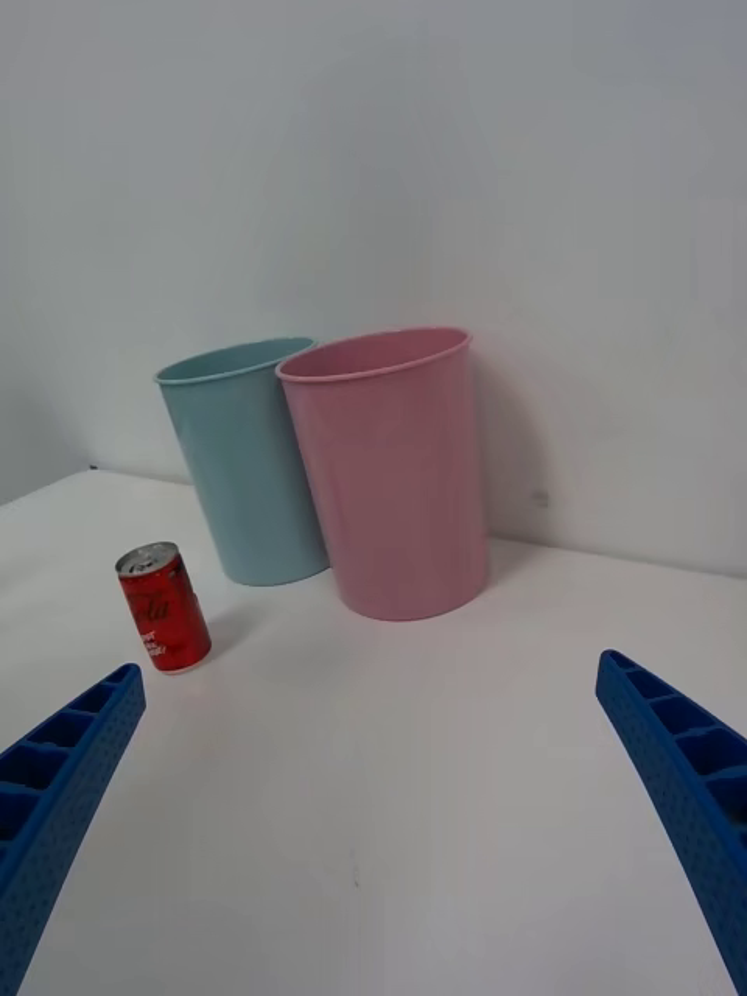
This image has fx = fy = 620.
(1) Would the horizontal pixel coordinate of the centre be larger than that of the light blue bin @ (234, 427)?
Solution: yes
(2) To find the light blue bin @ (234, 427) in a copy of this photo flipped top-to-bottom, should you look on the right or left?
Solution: left
